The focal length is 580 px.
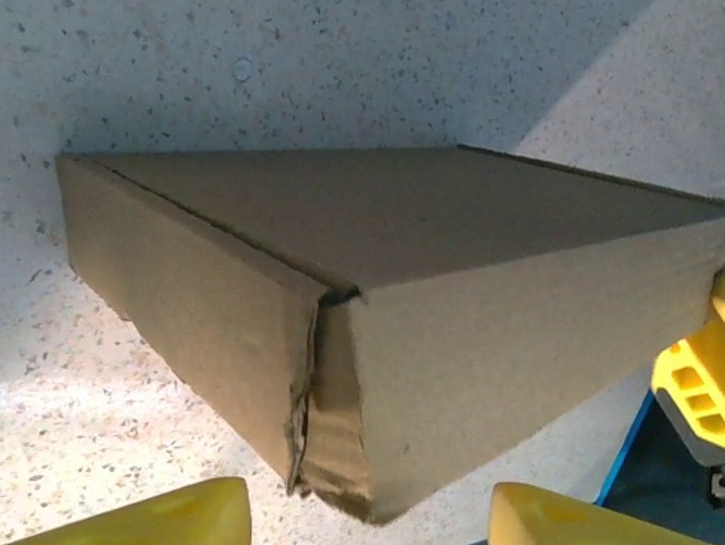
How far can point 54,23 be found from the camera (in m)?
0.175

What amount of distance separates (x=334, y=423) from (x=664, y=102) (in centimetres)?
46.4

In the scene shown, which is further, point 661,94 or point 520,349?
point 661,94

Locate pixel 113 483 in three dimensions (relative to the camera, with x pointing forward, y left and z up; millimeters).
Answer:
(242, 106, -90)

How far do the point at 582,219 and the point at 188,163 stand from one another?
12.3 centimetres

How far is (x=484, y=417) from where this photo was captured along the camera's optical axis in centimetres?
11.9

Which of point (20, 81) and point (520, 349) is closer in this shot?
point (520, 349)

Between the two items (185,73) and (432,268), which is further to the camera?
(185,73)

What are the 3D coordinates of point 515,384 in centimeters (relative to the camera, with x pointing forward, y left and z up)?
(12.6, -3.4, -2.5)

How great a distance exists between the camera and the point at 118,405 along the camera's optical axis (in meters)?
0.231

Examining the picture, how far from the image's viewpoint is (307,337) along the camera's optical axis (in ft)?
0.306

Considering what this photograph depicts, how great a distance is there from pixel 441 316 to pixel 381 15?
19.0cm

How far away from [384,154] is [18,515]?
20.7cm

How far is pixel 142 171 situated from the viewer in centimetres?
16.9

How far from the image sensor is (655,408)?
75.1cm

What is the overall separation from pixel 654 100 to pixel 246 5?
355 millimetres

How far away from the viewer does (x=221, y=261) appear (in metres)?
0.112

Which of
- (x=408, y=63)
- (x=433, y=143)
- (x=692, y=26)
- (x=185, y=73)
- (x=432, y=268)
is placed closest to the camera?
(x=432, y=268)

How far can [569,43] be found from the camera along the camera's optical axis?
34.9cm

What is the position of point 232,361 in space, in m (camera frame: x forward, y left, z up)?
(0.115, 0.026, -0.018)

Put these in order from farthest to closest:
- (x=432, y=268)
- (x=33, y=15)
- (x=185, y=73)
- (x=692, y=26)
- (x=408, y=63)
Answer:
(x=692, y=26), (x=408, y=63), (x=185, y=73), (x=33, y=15), (x=432, y=268)

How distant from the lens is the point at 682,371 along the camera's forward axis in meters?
0.233

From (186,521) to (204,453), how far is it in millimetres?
210
